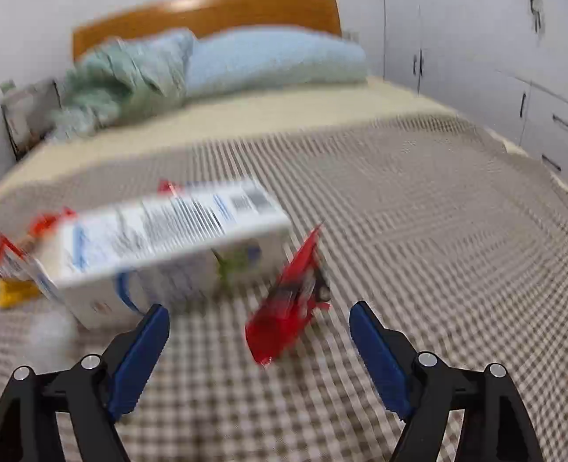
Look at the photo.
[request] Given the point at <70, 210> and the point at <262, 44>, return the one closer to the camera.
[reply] the point at <70, 210>
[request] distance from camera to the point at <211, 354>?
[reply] 190 mm
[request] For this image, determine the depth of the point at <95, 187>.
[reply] 399 mm
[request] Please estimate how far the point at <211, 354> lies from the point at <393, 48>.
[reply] 2186 mm
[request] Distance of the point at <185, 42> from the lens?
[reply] 827 mm
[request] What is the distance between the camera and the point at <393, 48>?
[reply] 1560 mm
